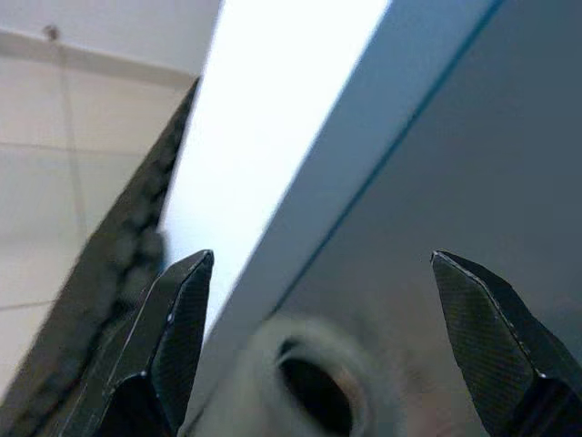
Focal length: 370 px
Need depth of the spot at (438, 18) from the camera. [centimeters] 13.5 centimeters
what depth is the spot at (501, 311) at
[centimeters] 7.8 centimeters
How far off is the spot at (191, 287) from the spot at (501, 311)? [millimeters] 69 millimeters
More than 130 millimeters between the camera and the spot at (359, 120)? yes
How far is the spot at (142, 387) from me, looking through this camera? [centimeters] 6.4 centimeters
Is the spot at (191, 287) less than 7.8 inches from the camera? yes
